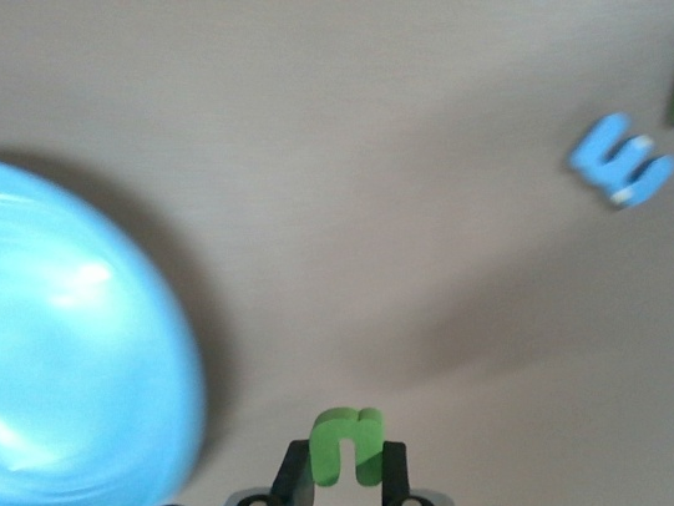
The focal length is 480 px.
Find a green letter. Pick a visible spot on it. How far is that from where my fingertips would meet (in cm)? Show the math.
Where the fingertips would meet: at (346, 487), depth ~ 16.4 cm
Green letter: at (343, 423), depth ~ 15.3 cm
Ahead = object depth - fingertip depth = 15.3 - 16.4 = -1.1 cm
Right of the fingertips ~ 0.0 cm
Down from the fingertips ~ -2.5 cm
Total distance = sqrt(ahead**2 + right**2 + down**2) = sqrt((-1.1)**2 + 0.0**2 + (-2.5)**2) = 2.7 cm
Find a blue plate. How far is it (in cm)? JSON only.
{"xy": [89, 380], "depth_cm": 23.5}
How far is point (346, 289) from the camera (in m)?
0.22
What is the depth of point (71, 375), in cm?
23.5
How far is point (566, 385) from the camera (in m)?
0.23
